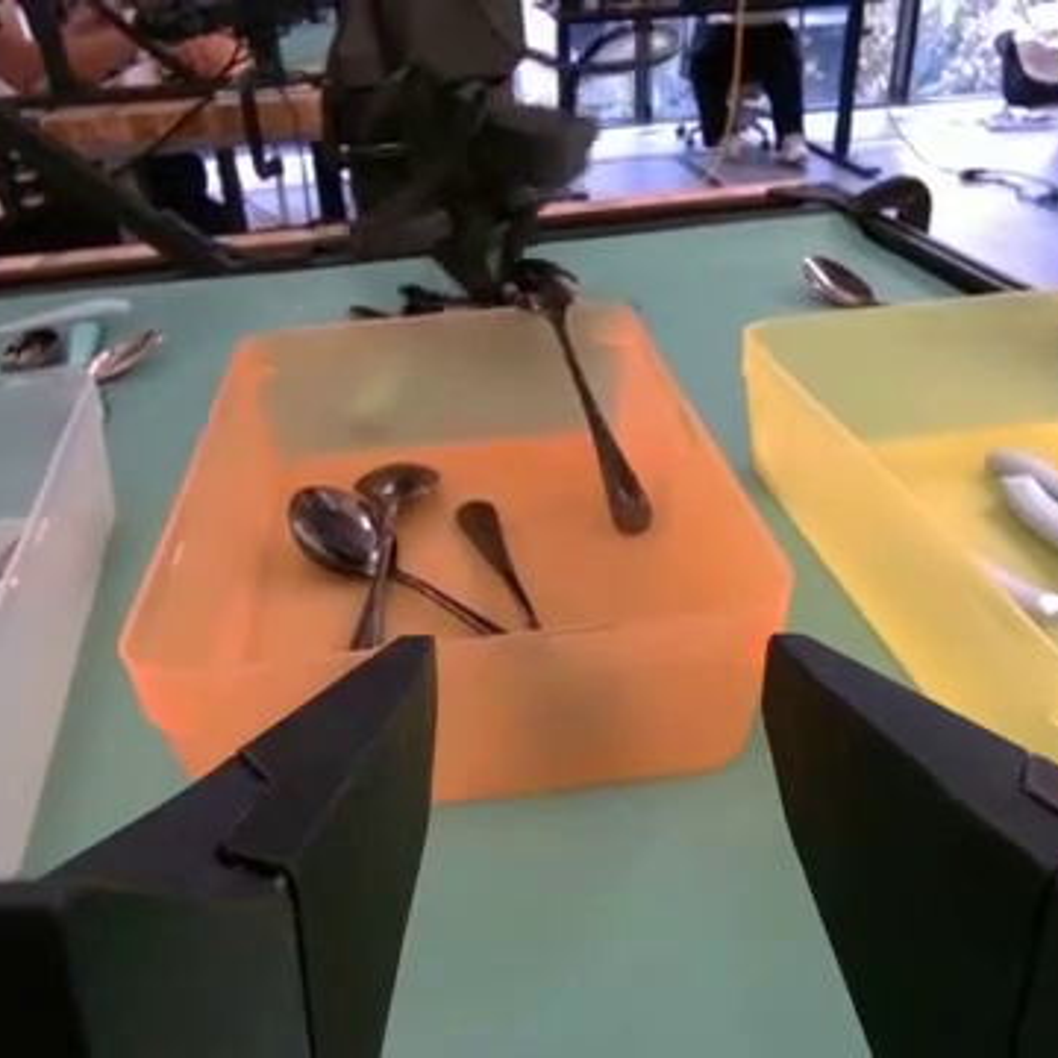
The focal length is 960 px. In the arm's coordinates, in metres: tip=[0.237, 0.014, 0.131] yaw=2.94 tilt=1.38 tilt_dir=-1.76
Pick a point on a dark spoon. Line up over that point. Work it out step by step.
Dark spoon: at (592, 395)
Spot straight below the gripper: below the image
Offset right in the image ≈ 0.009 m
Offset up in the image ≈ 0.330 m
Image right, in the arm's axes = (cos(yaw), sin(yaw)) = (cos(2.94), sin(2.94)) = (-0.980, 0.200)
Image up, in the arm's axes = (-sin(yaw), cos(yaw)) = (-0.200, -0.980)
Move = offset right × image right + offset up × image up = 0.009 × (-0.980, 0.200) + 0.330 × (-0.200, -0.980) = (-0.075, -0.322) m
Target = tip + move = (0.237, 0.014) + (-0.075, -0.322) = (0.162, -0.308) m
Distance to move = √((-0.075)² + (-0.322)²) = 0.331 m
Lined up before the move (within 0.02 m)? 0.331 ≥ 0.02, so no
